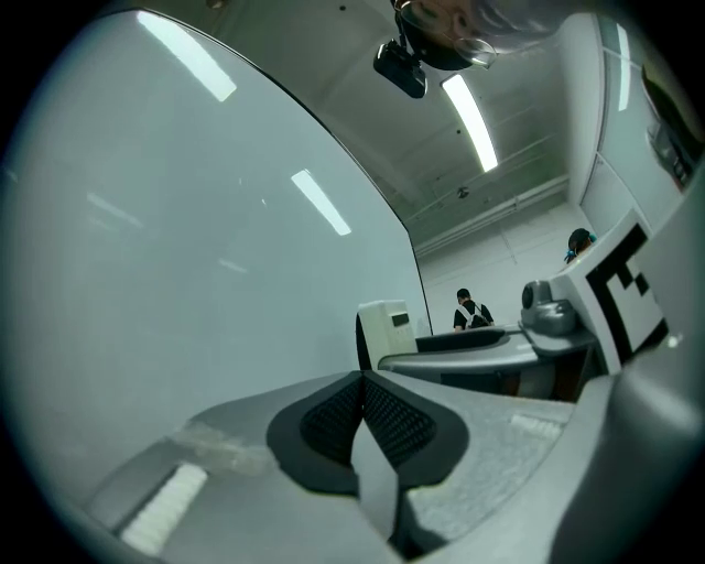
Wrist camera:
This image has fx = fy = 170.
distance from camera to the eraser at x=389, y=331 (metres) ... 0.125
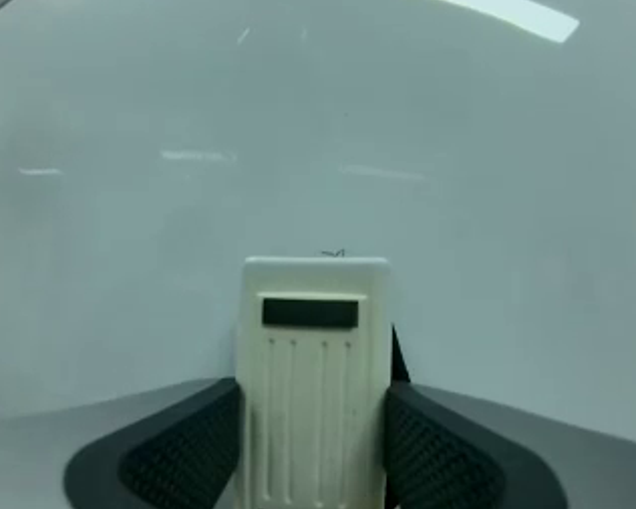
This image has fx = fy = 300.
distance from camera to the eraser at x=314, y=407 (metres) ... 0.097
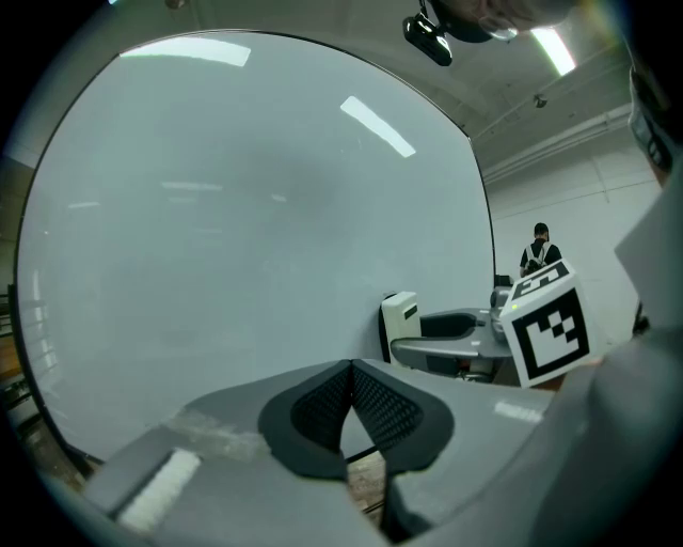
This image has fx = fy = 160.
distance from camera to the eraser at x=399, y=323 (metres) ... 0.174
